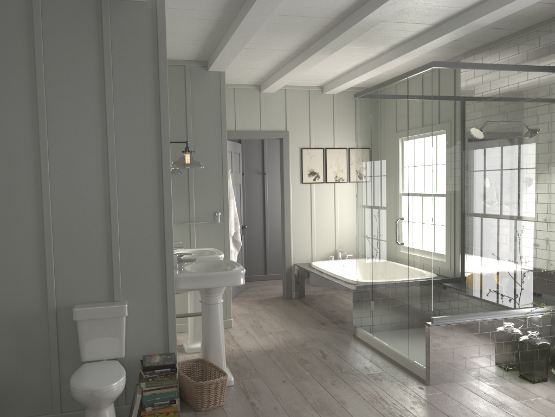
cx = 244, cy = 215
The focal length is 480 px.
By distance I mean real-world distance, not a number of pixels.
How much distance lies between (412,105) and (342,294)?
6.82ft

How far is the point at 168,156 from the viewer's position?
3.11 meters

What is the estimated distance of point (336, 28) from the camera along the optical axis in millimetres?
3888

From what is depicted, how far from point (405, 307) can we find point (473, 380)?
0.71 metres

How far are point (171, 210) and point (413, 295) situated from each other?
203 cm

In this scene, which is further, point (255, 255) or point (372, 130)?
point (255, 255)

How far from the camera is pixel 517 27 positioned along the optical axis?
406 centimetres

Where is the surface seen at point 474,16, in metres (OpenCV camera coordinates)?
(1.71, -1.48, 3.56)

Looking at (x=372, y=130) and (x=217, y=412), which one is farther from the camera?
(x=372, y=130)

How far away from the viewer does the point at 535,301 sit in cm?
377

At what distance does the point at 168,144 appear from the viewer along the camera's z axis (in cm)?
311

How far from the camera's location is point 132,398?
10.4 feet

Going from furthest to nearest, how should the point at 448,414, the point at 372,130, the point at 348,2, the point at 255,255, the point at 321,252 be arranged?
the point at 255,255, the point at 321,252, the point at 372,130, the point at 348,2, the point at 448,414

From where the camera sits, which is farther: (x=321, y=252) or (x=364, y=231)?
(x=321, y=252)

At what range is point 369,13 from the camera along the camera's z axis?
3.37 m

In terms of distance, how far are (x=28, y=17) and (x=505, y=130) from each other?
3394 mm

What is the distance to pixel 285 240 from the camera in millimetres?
6269

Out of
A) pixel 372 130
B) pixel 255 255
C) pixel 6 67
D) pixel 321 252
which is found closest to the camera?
pixel 6 67

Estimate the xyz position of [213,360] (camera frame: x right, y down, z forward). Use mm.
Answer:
(-233, 1092, 3621)

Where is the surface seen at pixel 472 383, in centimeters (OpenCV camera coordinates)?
(170, 124, 357)

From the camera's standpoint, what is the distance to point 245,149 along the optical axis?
7.44 m

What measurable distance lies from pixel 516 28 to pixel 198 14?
8.90ft

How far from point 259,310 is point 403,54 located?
127 inches
